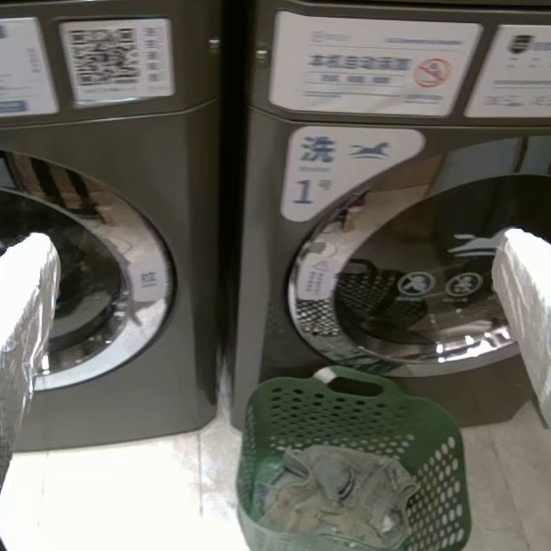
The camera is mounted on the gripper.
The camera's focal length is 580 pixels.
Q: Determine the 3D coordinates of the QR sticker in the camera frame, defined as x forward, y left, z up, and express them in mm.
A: 578, 108, 209
